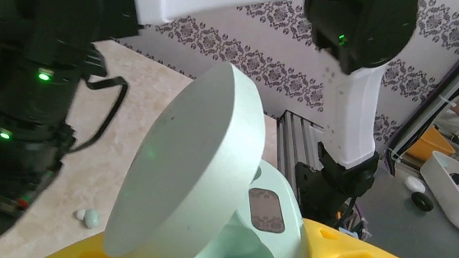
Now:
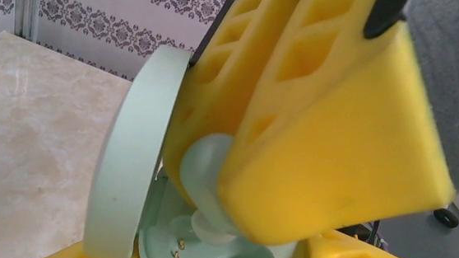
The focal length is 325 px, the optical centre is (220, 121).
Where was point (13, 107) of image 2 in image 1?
hidden
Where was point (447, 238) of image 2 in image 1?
[422, 221]
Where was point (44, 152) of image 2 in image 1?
hidden
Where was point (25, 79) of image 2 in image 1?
hidden
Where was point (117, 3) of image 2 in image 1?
out of view
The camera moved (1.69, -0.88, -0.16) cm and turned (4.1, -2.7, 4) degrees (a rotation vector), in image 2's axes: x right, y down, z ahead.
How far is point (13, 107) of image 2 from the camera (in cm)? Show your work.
In image 1: hidden, so can't triangulate
Estimated depth ≈ 53.5 cm
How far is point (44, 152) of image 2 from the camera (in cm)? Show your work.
In image 1: hidden, so can't triangulate
Estimated depth ≈ 47.7 cm
